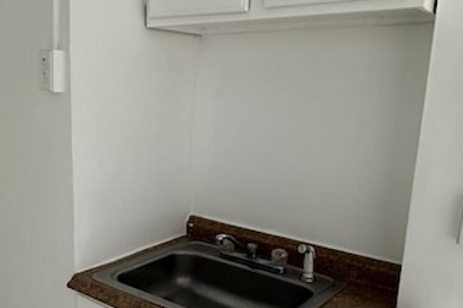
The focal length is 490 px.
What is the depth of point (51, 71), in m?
1.464
